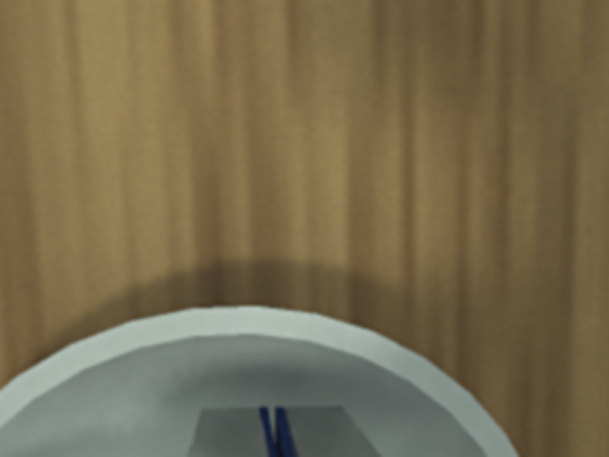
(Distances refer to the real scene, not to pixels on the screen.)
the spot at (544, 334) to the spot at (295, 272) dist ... 0.034 metres
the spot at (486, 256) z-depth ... 0.135 metres
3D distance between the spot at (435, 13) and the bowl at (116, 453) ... 0.067 metres
